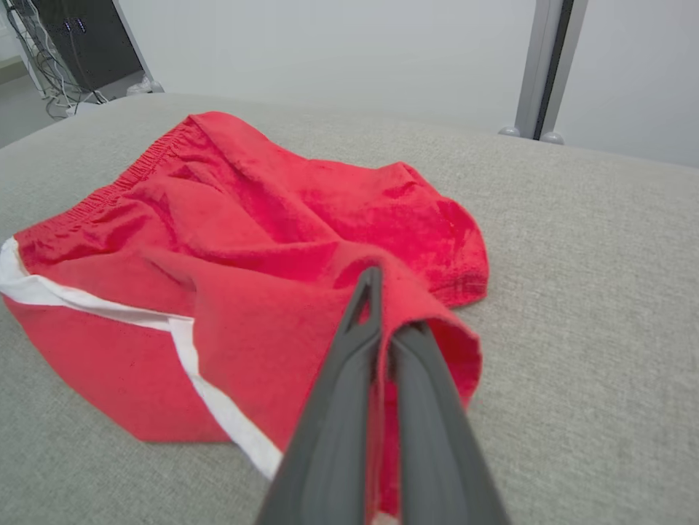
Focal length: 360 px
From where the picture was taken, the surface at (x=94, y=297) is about 21.3 centimeters away.
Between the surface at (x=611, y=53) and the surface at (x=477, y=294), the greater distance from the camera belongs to the surface at (x=611, y=53).
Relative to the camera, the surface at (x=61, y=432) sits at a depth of 18.2 centimeters.
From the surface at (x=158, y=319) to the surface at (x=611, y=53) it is 62.6 centimeters.
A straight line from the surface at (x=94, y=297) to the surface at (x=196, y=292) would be 7.1 centimeters long.
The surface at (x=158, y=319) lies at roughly 19.7 centimeters from the camera.
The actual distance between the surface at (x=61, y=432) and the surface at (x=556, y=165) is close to 37.2 centimeters.
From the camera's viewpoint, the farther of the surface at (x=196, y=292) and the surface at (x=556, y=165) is the surface at (x=556, y=165).
